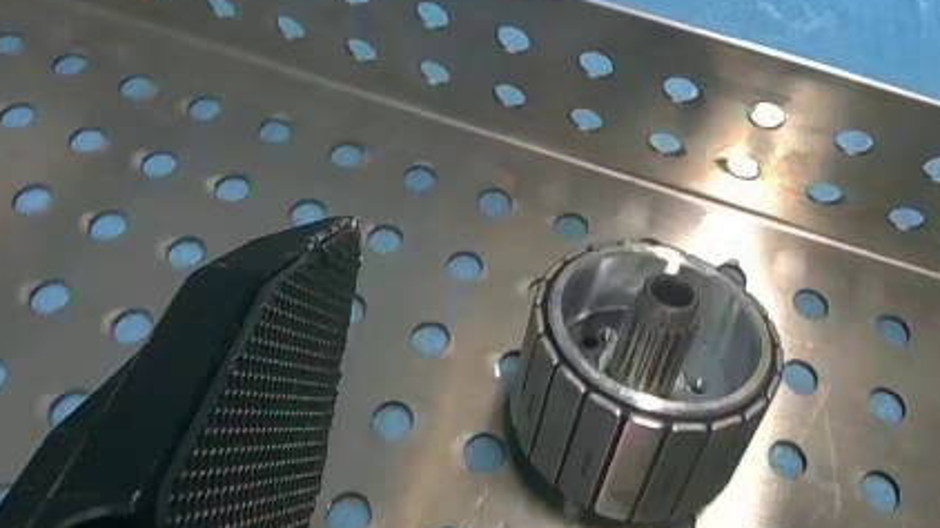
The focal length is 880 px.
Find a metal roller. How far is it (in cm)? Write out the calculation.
Pixel: (649, 377)
Opposite edges: (611, 517), (678, 251)
Apparent size = sqrt((678 - 611)^2 + (517 - 251)^2) = 274 px
Actual size ≈ 3.6 cm
Depth = focal length * actual size / apparent size = 880 * 3.6 / 274 = 11.6 cm
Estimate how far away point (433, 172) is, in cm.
15.7
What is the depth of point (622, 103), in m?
0.150
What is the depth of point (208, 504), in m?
0.065
